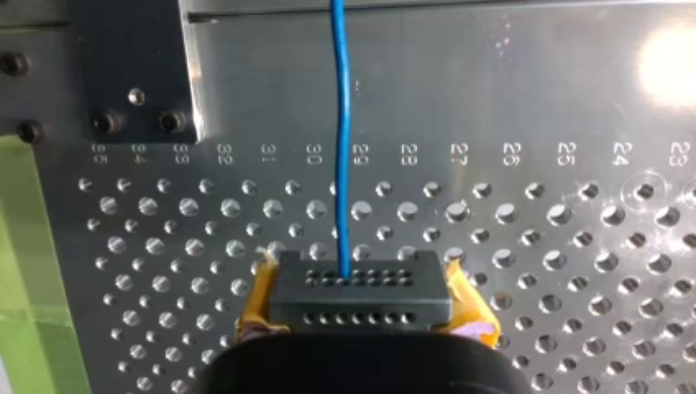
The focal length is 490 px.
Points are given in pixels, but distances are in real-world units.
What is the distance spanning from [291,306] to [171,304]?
163 millimetres

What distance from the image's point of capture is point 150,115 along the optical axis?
211mm

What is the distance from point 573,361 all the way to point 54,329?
261 mm

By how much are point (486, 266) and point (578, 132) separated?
0.07m

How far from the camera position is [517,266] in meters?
0.21

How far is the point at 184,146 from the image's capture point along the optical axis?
218 millimetres

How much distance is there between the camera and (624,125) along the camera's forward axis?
185 millimetres

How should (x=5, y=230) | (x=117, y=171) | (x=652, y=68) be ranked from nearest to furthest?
(x=652, y=68) < (x=117, y=171) < (x=5, y=230)

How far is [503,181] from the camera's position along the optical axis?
20.0 cm

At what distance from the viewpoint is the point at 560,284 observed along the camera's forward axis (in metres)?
0.21

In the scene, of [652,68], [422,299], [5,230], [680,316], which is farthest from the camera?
[5,230]

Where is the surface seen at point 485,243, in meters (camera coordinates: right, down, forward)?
(0.057, 0.014, 0.209)

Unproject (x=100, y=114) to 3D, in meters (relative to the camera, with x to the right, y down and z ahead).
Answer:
(-0.106, -0.041, 0.212)

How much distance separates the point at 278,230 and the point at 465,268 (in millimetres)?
85

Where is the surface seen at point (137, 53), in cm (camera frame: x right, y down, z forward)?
(-8.7, -6.5, 20.4)

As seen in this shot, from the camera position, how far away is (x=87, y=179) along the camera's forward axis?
0.23m

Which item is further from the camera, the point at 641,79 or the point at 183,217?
the point at 183,217

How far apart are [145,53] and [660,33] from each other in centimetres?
19.5

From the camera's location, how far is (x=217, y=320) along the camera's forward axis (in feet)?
0.81

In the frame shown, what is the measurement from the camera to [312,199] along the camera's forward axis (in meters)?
0.22

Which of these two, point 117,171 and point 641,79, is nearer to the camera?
point 641,79

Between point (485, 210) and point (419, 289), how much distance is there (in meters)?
0.10
